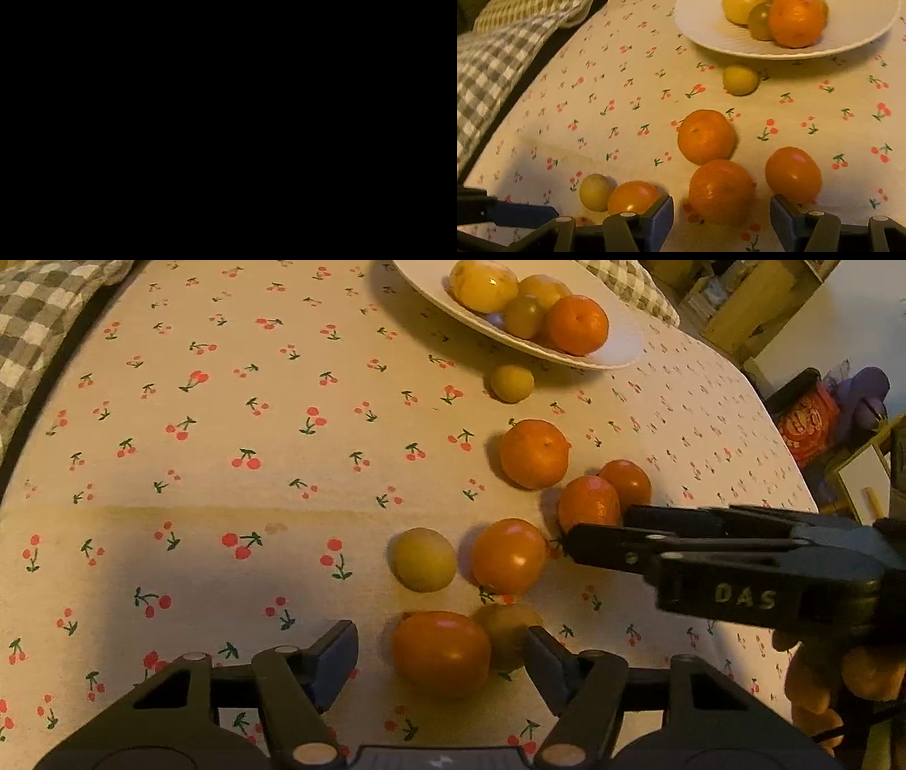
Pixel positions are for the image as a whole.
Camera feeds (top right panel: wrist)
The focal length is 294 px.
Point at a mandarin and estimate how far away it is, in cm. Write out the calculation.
Pixel: (721, 191)
Edges: (690, 180), (753, 204)
Span in pixels = sqrt((753 - 690)^2 + (204 - 180)^2) = 67 px
Physical span: about 3.8 cm
Distance from the camera = focal length * physical span / span in pixels = 294 * 3.8 / 67 = 16.7 cm
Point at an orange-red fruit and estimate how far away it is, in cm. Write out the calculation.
Pixel: (794, 174)
Edges: (766, 161), (821, 188)
Span in pixels = sqrt((821 - 766)^2 + (188 - 161)^2) = 61 px
Physical span: about 3.6 cm
Distance from the camera = focal length * physical span / span in pixels = 294 * 3.6 / 61 = 17.4 cm
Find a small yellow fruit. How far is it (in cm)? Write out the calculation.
Pixel: (740, 79)
Edges: (722, 81), (759, 81)
Span in pixels = 759 - 722 = 37 px
Physical span: about 2.9 cm
Distance from the camera = focal length * physical span / span in pixels = 294 * 2.9 / 37 = 23.0 cm
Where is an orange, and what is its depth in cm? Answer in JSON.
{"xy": [796, 18], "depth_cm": 18.6}
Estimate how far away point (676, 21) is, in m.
0.245
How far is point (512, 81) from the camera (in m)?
0.304
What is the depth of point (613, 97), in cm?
27.1
